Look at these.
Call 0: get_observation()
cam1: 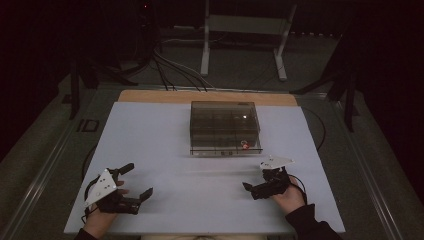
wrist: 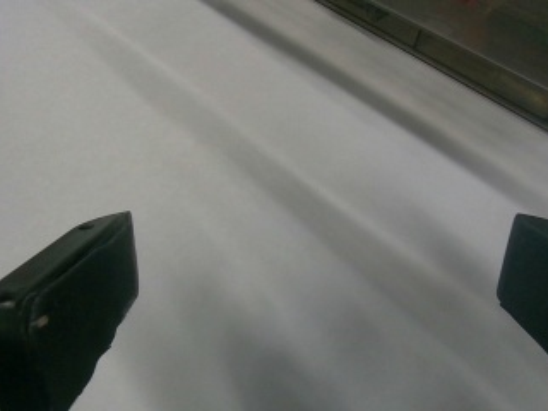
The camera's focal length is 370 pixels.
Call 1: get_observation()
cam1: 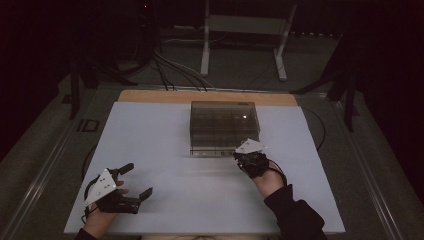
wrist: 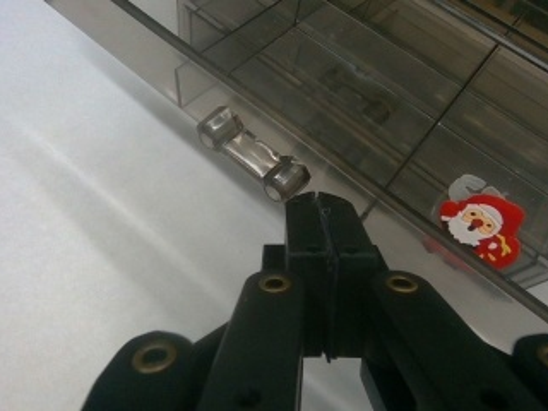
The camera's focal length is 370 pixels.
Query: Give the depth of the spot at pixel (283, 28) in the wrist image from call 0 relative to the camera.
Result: 20.9 cm
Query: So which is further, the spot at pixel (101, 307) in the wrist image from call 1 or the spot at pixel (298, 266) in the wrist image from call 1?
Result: the spot at pixel (101, 307) in the wrist image from call 1
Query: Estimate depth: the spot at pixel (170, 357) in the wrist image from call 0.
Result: 12.7 cm
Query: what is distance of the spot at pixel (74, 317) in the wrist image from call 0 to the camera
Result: 6.1 cm
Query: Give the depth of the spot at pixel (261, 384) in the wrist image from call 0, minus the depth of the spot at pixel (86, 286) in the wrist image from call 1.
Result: -3.8 cm
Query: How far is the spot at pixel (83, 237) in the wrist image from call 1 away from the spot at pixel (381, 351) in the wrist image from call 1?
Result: 14.8 cm
